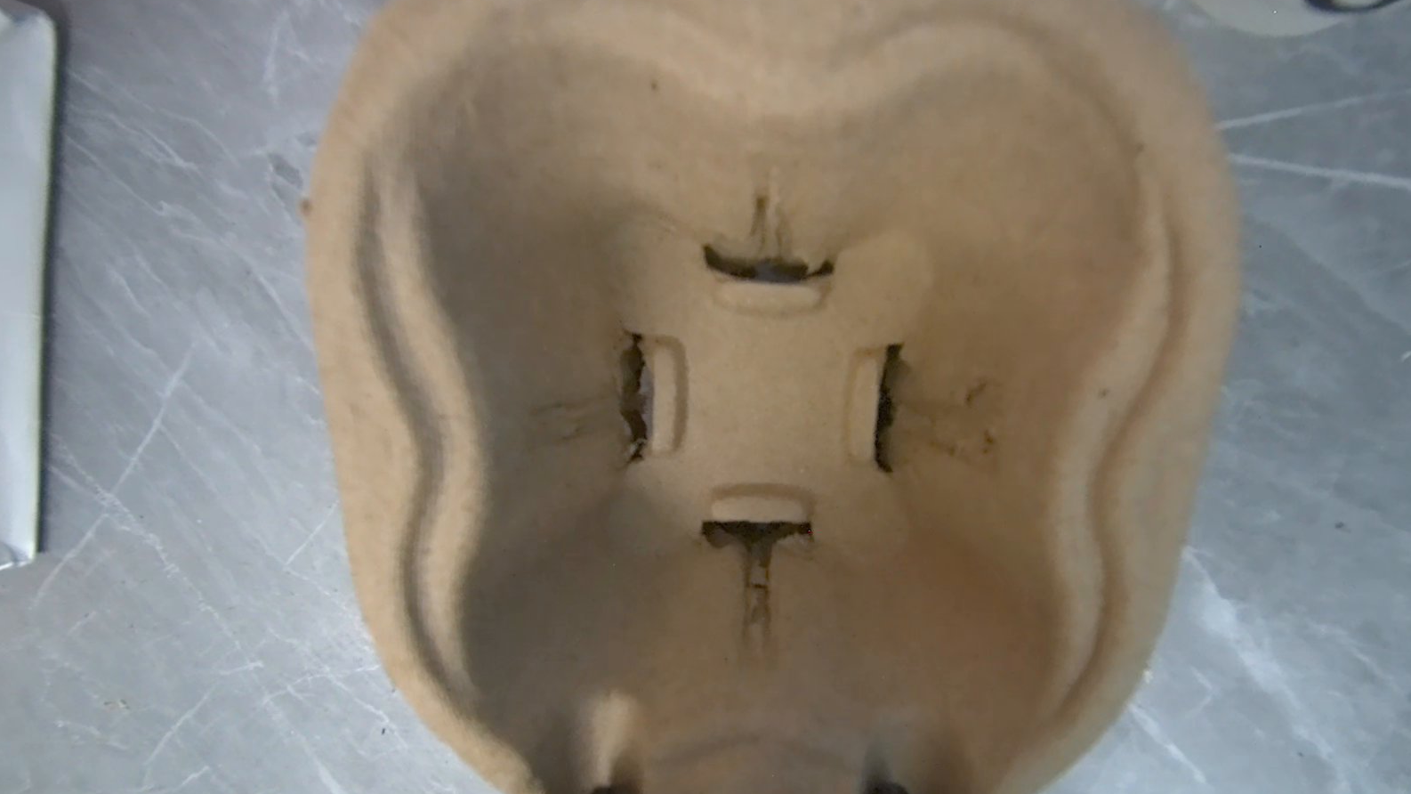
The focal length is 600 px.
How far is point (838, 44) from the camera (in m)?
0.061
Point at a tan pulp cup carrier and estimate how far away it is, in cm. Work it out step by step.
Pixel: (608, 164)
Endpoints: (342, 492), (1192, 492)
Apparent size = 1192 − 342 = 850 px
True size ≈ 10.0 cm
Depth = focal length × true size / apparent size = 600 × 10.0 / 850 = 7.1 cm
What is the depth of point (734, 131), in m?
0.068
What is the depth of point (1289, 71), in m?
0.122
